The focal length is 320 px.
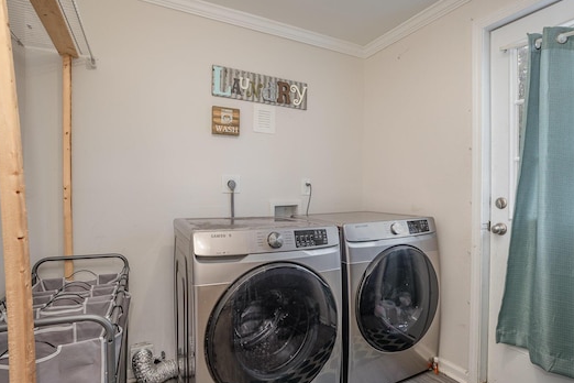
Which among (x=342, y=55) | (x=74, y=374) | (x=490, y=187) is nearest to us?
(x=74, y=374)

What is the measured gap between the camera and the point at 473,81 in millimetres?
1749

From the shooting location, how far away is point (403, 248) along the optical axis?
1.76m

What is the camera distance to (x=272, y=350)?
1429mm

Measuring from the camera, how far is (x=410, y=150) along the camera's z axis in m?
2.17

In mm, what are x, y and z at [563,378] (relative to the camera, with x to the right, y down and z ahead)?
(1312, 883, 1422)

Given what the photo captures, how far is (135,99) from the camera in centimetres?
190

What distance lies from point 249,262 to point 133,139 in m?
1.11

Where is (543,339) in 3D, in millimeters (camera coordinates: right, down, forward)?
(1224, 704, 1433)

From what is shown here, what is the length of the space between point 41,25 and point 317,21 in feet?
5.19

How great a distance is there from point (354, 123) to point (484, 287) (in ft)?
5.00

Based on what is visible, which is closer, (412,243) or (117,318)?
(117,318)

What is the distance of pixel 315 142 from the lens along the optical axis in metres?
2.43

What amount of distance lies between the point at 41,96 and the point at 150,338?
1461 mm

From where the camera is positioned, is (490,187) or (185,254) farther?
(490,187)

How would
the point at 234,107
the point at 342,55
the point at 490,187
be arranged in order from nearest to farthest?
the point at 490,187 → the point at 234,107 → the point at 342,55

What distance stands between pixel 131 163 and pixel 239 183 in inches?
25.4

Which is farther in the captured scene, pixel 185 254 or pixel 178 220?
pixel 178 220

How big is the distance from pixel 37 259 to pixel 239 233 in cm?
119

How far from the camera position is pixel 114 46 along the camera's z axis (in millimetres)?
1859

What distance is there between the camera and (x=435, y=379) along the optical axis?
1846mm

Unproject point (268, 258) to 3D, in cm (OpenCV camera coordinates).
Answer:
(-7, 28, 135)

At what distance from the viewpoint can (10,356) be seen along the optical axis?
0.77m
